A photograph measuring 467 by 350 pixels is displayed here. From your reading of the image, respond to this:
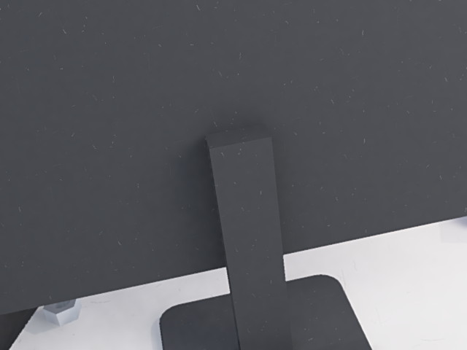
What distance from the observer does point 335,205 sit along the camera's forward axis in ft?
2.287

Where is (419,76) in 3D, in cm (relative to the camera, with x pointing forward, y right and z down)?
(63.8, 16.8, -8.9)

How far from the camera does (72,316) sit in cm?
85.0

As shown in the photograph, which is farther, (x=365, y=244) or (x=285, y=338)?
(x=365, y=244)

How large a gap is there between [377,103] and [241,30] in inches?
5.86

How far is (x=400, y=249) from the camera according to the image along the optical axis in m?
0.895

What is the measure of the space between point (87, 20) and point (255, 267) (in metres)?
0.284

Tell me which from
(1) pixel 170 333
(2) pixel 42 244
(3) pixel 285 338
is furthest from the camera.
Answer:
(1) pixel 170 333

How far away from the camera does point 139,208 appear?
657mm

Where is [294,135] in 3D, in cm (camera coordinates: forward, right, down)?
(64.7, 5.6, -3.6)

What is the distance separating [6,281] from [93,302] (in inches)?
8.52

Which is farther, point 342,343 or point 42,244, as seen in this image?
point 342,343

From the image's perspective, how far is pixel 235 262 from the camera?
0.678m

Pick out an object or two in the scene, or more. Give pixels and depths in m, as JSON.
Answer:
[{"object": "nut", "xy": [63, 312], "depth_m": 0.841}]

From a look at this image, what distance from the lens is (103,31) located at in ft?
1.847

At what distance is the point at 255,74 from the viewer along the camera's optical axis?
0.607m

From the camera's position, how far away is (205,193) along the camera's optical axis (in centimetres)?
66.2

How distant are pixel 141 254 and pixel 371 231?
0.234 metres
